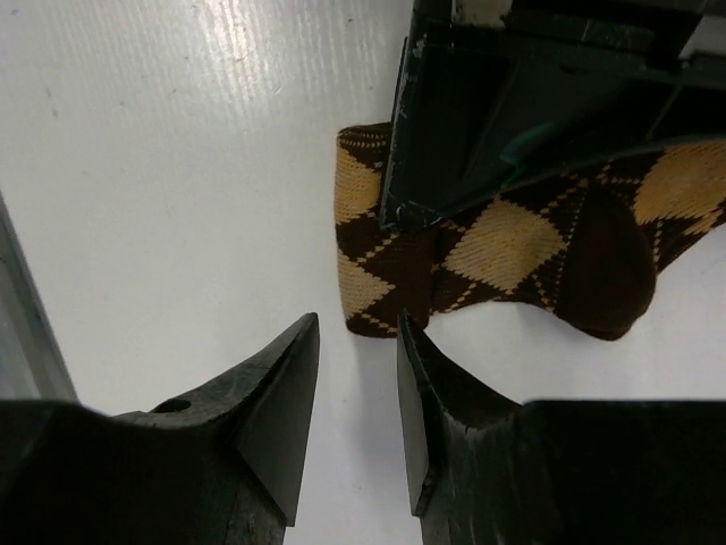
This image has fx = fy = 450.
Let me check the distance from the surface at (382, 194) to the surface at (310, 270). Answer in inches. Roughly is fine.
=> 2 inches
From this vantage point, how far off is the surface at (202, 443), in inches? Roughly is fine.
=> 2 inches
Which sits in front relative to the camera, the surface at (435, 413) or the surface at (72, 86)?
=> the surface at (435, 413)
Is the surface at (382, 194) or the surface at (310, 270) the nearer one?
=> the surface at (382, 194)
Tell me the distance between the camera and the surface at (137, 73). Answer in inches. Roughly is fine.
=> 7 inches
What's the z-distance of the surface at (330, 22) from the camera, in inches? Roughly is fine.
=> 6 inches
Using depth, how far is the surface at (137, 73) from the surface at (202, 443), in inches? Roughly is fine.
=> 7 inches
